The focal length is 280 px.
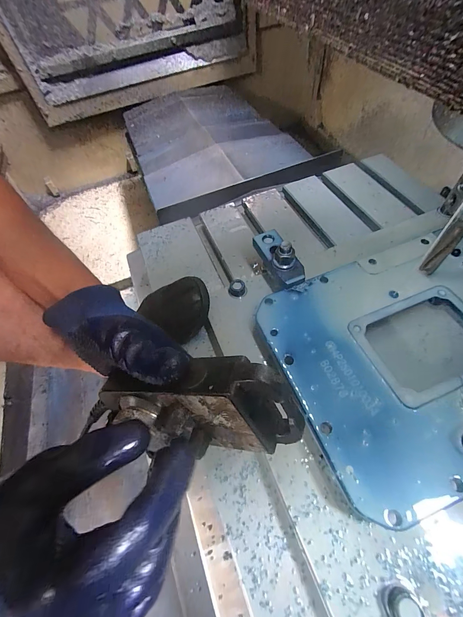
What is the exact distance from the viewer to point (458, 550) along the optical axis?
0.267 metres

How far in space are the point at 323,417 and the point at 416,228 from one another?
35.5cm

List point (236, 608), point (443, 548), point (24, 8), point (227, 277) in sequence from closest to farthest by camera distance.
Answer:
point (443, 548) → point (236, 608) → point (227, 277) → point (24, 8)

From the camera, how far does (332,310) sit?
0.367m

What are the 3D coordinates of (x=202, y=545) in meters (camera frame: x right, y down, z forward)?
(-0.040, 0.316, 0.384)

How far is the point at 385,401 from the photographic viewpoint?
304 mm

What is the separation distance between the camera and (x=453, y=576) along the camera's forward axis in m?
0.257

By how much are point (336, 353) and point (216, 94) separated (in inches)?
48.88

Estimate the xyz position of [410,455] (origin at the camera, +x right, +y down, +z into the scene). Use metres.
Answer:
(0.174, 0.142, 0.281)

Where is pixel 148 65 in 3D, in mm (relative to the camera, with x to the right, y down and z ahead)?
(-348, -1020, 1136)

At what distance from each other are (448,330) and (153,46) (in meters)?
1.448

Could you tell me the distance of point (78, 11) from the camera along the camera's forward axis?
960 millimetres

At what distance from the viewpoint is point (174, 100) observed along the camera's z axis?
1143 millimetres

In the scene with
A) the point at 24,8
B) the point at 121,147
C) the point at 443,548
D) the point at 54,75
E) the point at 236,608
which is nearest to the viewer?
the point at 443,548

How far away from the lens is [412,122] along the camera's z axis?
1.018 m

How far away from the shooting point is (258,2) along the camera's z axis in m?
0.170

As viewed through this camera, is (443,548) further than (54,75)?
No

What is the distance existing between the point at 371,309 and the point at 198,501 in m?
0.357

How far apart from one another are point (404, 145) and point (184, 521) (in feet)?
4.545

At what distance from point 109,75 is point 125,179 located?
0.438 meters

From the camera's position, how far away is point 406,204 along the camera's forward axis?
0.556 meters

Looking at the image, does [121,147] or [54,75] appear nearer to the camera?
[54,75]

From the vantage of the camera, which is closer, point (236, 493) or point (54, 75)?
point (236, 493)
